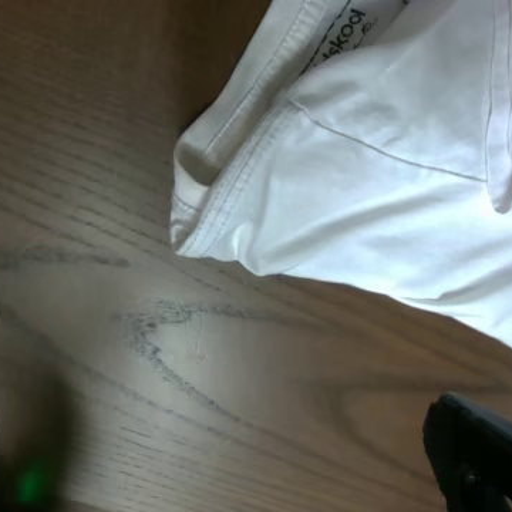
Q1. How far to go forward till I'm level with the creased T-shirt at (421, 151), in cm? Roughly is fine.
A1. Estimated 13cm.

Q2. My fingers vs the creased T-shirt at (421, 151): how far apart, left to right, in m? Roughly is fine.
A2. Probably 0.09m right.

